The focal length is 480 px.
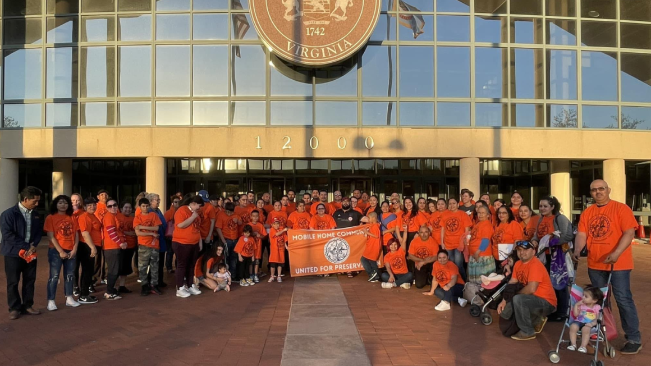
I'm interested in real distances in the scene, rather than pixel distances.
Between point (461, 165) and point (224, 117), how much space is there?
25.1 feet

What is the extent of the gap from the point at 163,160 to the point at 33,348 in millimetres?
10127

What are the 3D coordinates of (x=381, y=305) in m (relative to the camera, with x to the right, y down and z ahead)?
(0.89, 1.94, 7.60)

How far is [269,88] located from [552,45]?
30.7 ft

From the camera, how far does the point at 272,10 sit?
14.4m

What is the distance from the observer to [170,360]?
5.03 m

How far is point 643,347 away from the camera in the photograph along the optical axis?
18.1 feet

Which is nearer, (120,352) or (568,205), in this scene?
(120,352)

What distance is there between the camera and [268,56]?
15.0 meters

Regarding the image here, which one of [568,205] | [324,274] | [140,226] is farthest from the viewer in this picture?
[568,205]

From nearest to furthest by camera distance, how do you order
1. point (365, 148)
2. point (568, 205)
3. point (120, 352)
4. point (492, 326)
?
point (120, 352) < point (492, 326) < point (365, 148) < point (568, 205)

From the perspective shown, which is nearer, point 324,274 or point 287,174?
point 324,274

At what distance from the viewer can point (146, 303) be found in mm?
7770

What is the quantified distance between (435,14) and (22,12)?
13512 millimetres

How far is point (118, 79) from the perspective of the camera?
1513 cm

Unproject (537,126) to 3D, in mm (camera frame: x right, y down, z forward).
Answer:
(6850, -1837, 15422)

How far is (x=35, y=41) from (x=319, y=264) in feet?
41.3

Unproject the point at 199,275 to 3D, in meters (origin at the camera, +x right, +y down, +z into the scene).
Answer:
(-2.40, 1.77, 9.12)

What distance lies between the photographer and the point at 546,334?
610cm

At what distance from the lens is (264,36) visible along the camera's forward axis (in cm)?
1424

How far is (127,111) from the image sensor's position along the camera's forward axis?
1502 centimetres

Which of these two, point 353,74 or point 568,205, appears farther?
point 568,205

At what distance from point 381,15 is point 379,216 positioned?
7.68 m
